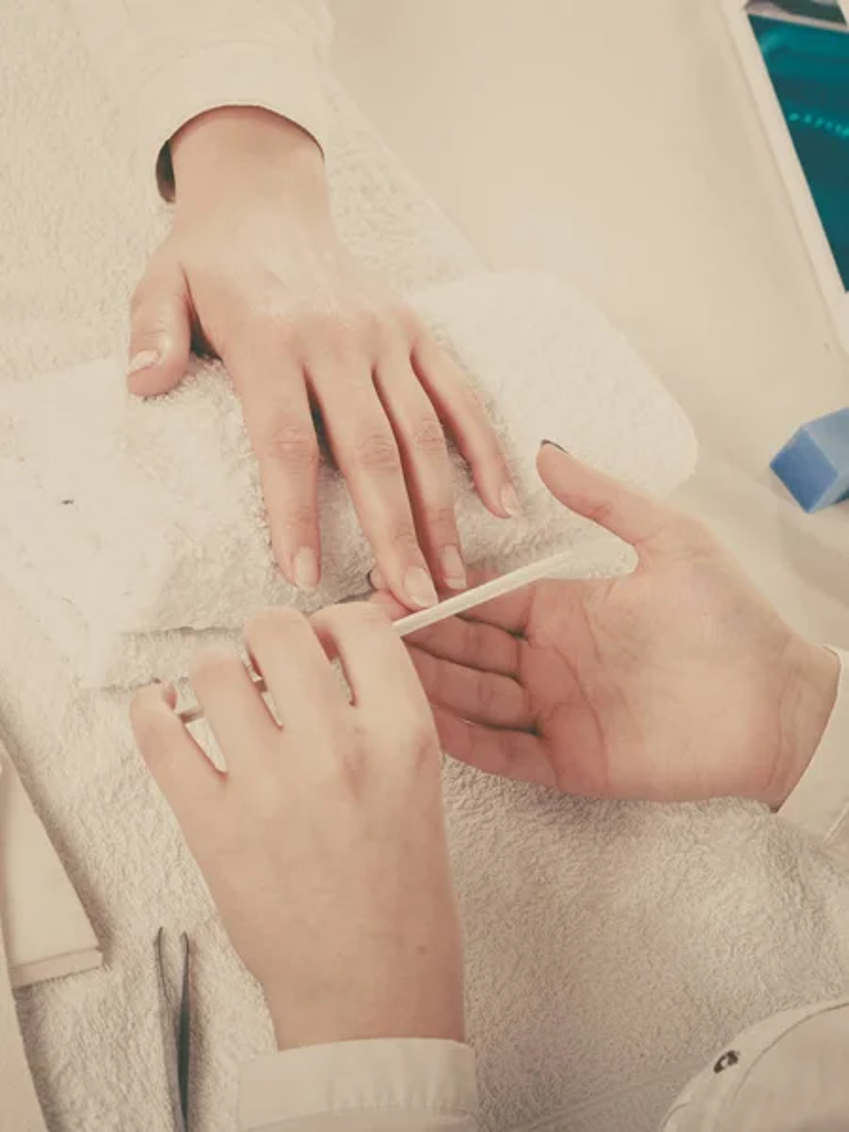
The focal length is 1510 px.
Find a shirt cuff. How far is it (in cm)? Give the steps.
Pixel: (359, 1082)
Opposite edges: (240, 1089), (474, 1072)
Size in the image = sqrt((474 - 240)**2 + (1089 - 1072)**2) = 235 px
Actual size ~ 7.7 cm
Depth = focal length * actual size / size in the image = 1510 * 7.7 / 235 = 49.5 cm
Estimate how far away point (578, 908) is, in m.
0.587
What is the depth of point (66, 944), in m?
0.533
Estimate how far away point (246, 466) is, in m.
0.565
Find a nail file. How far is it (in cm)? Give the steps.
Pixel: (446, 608)
Opposite edges: (182, 717), (570, 555)
Size in the image = sqrt((570 - 182)**2 + (717 - 555)**2) = 420 px
Actual size ~ 15.7 cm
Depth = focal length * actual size / size in the image = 1510 * 15.7 / 420 = 56.4 cm
